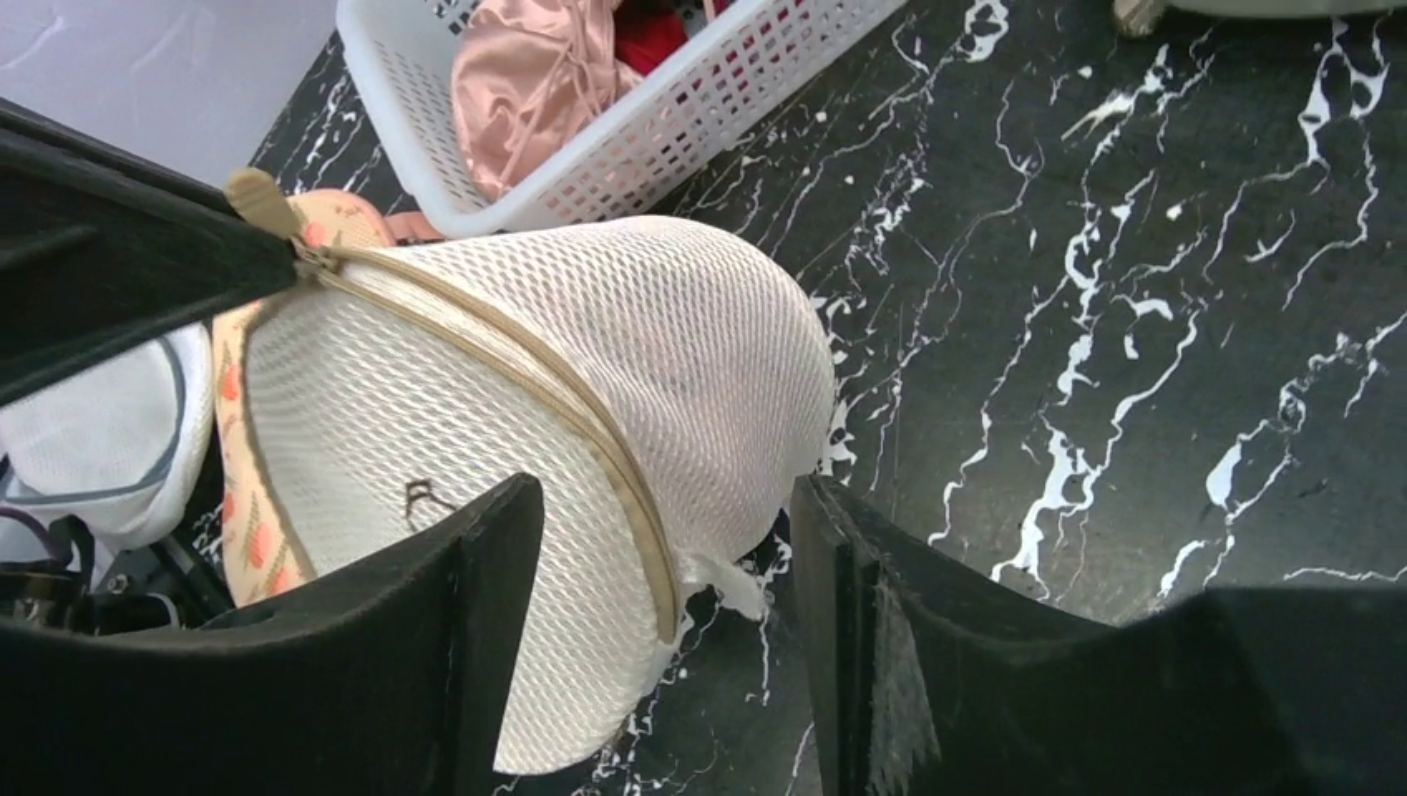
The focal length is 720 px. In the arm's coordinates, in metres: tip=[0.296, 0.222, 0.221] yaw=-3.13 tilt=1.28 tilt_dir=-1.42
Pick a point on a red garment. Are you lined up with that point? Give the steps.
Red garment: pixel (652, 33)
Spot straight below the gripper: (865, 593)
Offset right in the image ≈ -0.087 m
Offset up in the image ≈ 0.332 m
Image right, in the arm's axes = (cos(yaw), sin(yaw)) = (cos(-3.13), sin(-3.13)) = (-1.000, -0.012)
Image up, in the arm's axes = (-sin(yaw), cos(yaw)) = (0.012, -1.000)
Move = offset right · image right + offset up · image up = -0.087 · (-1.000, -0.012) + 0.332 · (0.012, -1.000) = (0.091, -0.331) m
Target = tip + move = (0.296, 0.222) + (0.091, -0.331) = (0.387, -0.109) m
Length of the move = √(0.091² + (-0.331)²) = 0.343 m
Lined up (within 0.02 m)? 0.343 ≥ 0.02, so no
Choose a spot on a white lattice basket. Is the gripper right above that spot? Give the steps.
White lattice basket: pixel (759, 50)
Spot straight below the gripper: (865, 593)
Offset right in the image ≈ -0.013 m
Offset up in the image ≈ 0.259 m
Image right, in the arm's axes = (cos(yaw), sin(yaw)) = (cos(-3.13), sin(-3.13)) = (-1.000, -0.012)
Image up, in the arm's axes = (-sin(yaw), cos(yaw)) = (0.012, -1.000)
Move = offset right · image right + offset up · image up = -0.013 · (-1.000, -0.012) + 0.259 · (0.012, -1.000) = (0.016, -0.259) m
Target = tip + move = (0.296, 0.222) + (0.016, -0.259) = (0.312, -0.037) m
Length of the move = √(0.016² + (-0.259)²) = 0.259 m
Lined up (within 0.02 m)? 0.259 ≥ 0.02, so no
